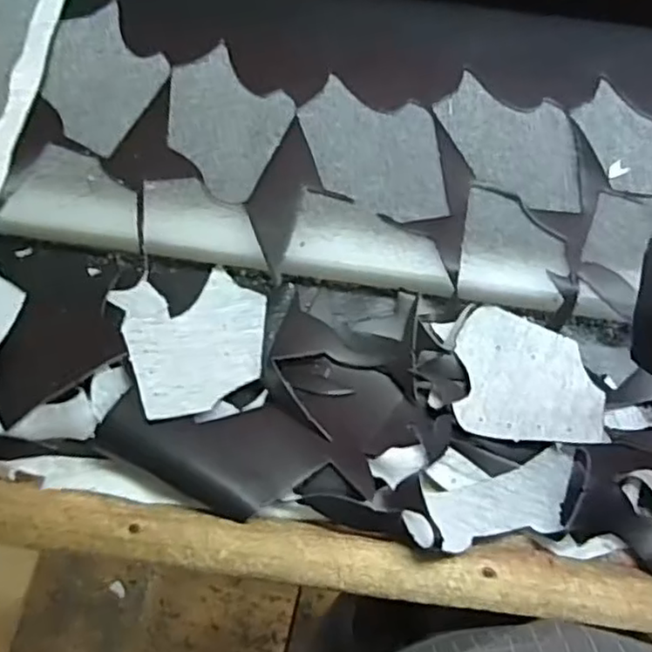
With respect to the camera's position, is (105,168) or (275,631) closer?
(105,168)

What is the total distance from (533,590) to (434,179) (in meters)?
0.32

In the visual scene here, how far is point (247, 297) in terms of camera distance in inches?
21.20

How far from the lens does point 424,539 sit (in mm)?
395

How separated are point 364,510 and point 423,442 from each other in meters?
0.06

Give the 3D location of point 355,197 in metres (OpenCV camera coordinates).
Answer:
(0.026, -0.102, 0.526)

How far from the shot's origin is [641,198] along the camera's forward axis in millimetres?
514

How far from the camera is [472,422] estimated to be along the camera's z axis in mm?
472

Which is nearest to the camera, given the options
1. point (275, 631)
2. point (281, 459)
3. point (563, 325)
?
point (281, 459)

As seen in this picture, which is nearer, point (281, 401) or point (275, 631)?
point (281, 401)

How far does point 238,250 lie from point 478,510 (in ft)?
0.87

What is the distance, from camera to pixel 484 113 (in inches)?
21.57

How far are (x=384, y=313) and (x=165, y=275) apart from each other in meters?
0.18

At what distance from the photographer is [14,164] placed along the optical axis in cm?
54.2

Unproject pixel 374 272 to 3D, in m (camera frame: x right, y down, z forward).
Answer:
(0.040, -0.041, 0.508)

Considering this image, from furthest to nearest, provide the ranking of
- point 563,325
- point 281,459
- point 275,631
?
point 275,631
point 563,325
point 281,459

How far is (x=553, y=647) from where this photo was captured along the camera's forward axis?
0.28 m

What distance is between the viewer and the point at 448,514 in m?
0.44

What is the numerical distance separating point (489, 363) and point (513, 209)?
12.5 centimetres

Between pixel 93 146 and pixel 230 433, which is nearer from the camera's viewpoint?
pixel 230 433

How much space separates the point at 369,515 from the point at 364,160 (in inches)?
11.12

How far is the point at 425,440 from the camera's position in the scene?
1.492 feet

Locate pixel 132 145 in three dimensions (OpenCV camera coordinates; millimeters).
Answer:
(-154, -147, 551)
